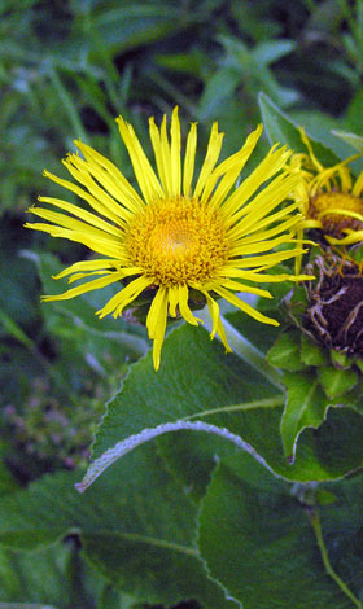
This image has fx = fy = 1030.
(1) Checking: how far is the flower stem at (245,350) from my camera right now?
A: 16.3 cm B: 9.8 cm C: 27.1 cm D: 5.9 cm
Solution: C
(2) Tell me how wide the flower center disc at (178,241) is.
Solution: 2.6 cm
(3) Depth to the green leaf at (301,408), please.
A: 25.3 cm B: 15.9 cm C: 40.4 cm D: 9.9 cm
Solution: A
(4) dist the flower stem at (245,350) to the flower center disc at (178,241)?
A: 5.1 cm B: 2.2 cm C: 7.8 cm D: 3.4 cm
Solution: D
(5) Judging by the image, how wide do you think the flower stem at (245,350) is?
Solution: 0.4 cm
